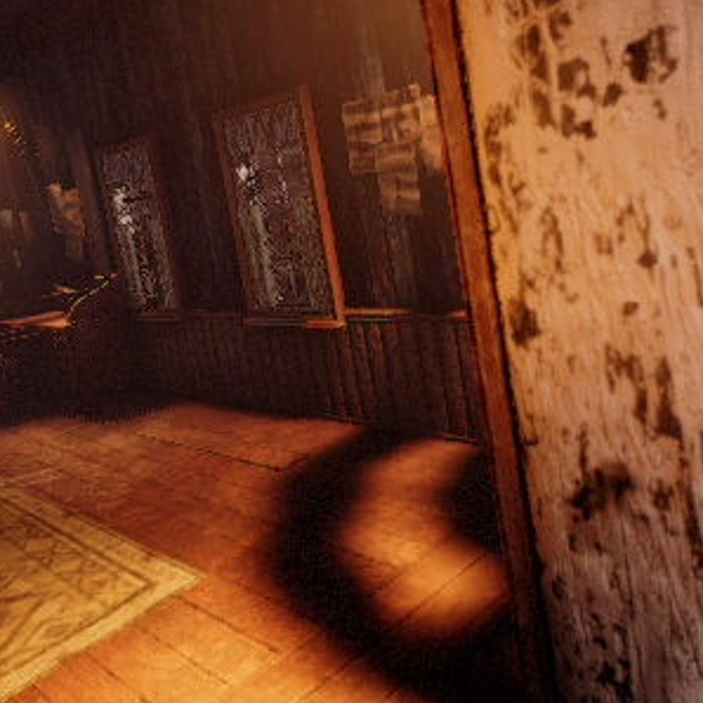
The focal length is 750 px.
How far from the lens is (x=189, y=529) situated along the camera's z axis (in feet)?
14.3

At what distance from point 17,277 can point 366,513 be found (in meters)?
7.02

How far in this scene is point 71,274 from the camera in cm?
831

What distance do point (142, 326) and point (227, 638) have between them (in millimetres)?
4665

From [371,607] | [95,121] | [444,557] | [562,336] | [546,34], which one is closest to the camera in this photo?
[546,34]

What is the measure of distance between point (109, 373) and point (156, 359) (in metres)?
0.51

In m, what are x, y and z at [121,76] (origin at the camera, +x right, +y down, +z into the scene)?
(-2.14, -2.55, 6.57)

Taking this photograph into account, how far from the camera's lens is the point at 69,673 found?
3.20m

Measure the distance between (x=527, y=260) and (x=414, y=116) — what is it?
4045mm

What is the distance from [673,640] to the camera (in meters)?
0.80

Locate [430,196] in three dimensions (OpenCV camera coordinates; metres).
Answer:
(0.47, -0.98, 4.69)

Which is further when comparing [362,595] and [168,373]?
[168,373]

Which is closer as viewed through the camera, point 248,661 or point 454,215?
point 454,215

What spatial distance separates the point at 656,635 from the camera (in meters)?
0.81

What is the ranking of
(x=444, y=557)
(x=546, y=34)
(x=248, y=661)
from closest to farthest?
(x=546, y=34) → (x=248, y=661) → (x=444, y=557)

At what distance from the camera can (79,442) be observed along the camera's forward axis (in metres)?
6.25

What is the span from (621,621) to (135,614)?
311cm

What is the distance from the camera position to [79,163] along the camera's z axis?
753 centimetres

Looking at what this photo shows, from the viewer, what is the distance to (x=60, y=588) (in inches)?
151

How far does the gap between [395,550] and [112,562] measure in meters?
1.49

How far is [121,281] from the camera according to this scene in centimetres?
740

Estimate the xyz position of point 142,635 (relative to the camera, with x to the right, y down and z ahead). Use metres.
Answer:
(-0.94, 1.24, 3.40)

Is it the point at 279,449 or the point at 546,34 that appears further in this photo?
the point at 279,449
